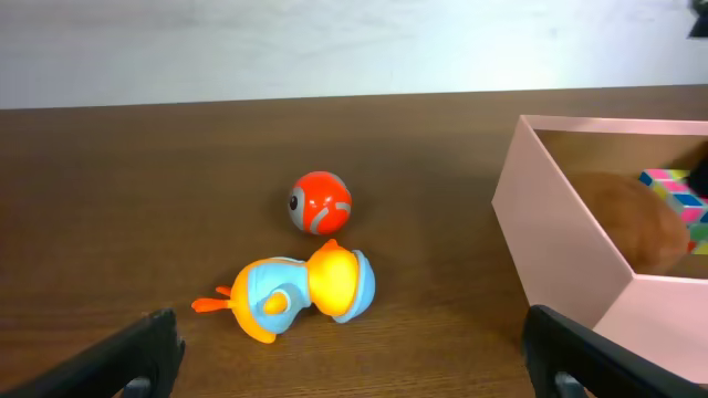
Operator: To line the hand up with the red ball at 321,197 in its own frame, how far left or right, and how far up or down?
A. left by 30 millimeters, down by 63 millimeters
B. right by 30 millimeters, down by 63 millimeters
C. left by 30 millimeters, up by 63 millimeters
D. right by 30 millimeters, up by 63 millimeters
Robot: A.
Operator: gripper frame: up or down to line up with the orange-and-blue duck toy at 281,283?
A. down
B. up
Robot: A.
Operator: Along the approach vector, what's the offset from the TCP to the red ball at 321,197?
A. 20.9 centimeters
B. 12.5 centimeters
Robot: A.
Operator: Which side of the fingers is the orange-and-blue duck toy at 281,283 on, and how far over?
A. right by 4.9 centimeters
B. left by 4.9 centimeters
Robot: B.
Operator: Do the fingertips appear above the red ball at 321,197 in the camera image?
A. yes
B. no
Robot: B.
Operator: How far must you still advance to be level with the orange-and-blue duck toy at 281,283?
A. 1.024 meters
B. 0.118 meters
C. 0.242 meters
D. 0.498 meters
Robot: B.
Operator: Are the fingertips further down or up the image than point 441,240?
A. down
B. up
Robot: A.
